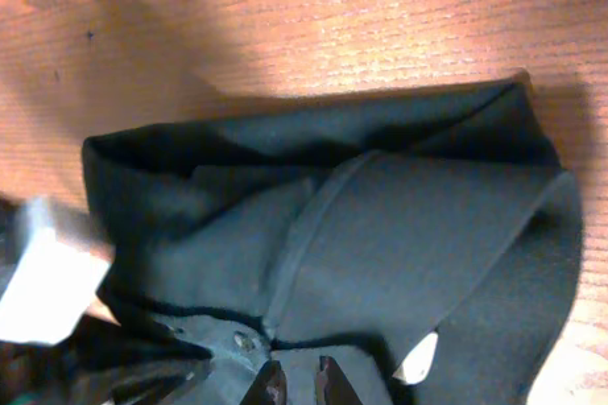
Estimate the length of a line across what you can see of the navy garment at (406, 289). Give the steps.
Actual size ≈ 20.4 cm
Edge pixels: (122, 324), (578, 268)
Size in pixels = √((578 - 122)² + (324 - 268)²) = 459 px
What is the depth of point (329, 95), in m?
0.194
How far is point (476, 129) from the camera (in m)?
0.166
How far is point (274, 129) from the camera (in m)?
0.202
